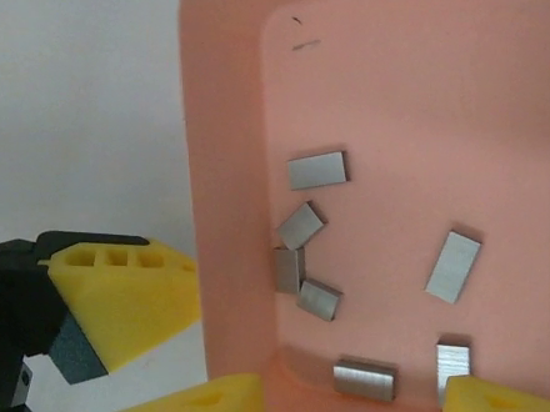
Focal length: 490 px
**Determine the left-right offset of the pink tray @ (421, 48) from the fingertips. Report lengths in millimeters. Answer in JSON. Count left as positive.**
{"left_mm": -26}

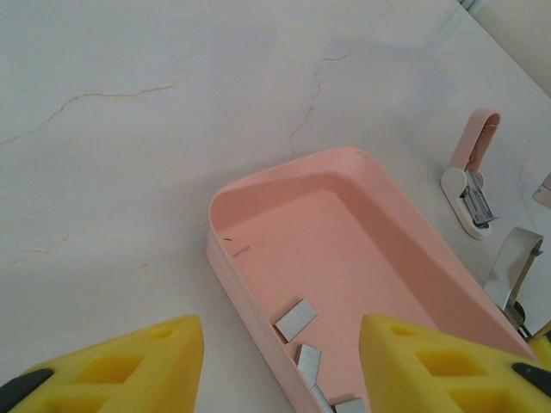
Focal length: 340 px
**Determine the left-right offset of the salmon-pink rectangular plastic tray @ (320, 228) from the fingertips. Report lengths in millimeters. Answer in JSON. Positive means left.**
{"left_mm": -29}

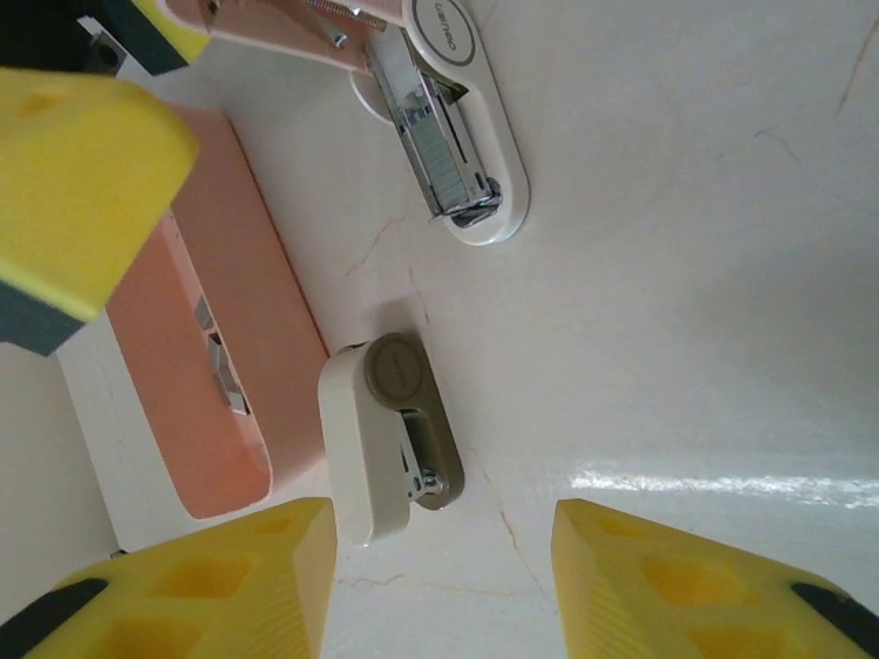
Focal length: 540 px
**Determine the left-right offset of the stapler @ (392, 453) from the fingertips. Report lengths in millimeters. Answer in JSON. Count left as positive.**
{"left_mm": 17}

